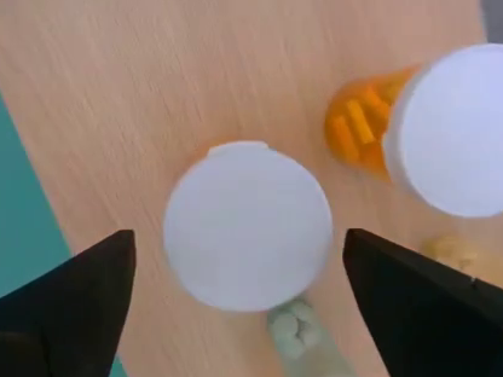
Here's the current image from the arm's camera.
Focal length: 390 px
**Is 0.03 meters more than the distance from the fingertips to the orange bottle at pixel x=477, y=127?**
No.

